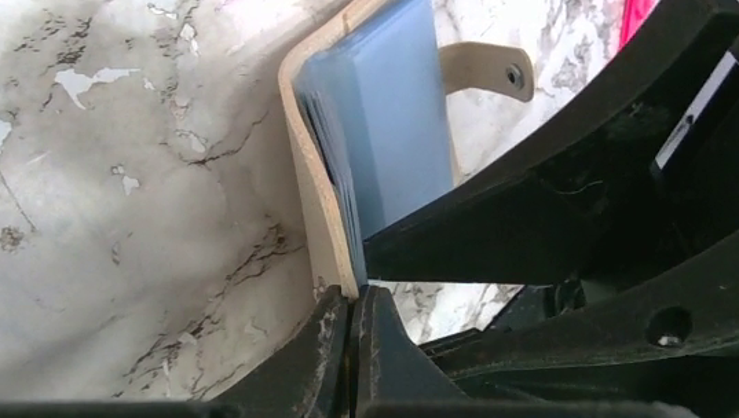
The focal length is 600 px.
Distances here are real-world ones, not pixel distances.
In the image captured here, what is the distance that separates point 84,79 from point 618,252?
15.3 cm

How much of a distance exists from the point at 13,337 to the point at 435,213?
4.34 inches

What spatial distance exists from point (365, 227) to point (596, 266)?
0.250 ft

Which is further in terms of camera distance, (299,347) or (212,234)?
(212,234)

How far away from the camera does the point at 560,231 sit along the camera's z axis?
0.176 metres

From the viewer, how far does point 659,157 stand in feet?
0.550

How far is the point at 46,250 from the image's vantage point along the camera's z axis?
0.141 metres

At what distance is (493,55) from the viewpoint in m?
0.235

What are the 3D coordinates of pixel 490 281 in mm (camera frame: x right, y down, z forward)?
(39, 23, 191)

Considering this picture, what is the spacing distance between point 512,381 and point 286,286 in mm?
91

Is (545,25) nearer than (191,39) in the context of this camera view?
No

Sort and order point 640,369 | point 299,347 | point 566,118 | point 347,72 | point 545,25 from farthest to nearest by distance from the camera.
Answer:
point 545,25, point 347,72, point 566,118, point 640,369, point 299,347

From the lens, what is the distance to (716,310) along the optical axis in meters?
0.109

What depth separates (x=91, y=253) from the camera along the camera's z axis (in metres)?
0.149

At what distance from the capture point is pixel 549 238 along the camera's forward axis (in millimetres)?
177

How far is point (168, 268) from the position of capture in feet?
0.549

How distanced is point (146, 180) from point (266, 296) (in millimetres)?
58

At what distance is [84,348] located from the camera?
0.494 feet

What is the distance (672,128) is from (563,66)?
0.790 feet

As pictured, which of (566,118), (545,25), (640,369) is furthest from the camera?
(545,25)

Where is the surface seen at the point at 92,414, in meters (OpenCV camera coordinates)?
(-0.015, 0.012, 0.033)

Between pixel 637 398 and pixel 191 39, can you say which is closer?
pixel 637 398

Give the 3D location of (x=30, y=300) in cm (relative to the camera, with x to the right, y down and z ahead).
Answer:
(-7.8, 2.1, 13.9)
